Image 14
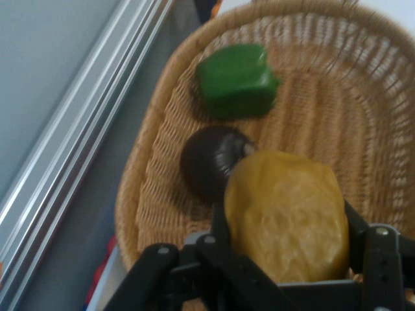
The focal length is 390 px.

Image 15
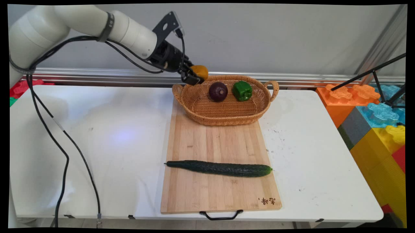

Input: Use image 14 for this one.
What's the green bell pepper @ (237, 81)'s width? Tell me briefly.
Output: 8.3 cm, roughly.
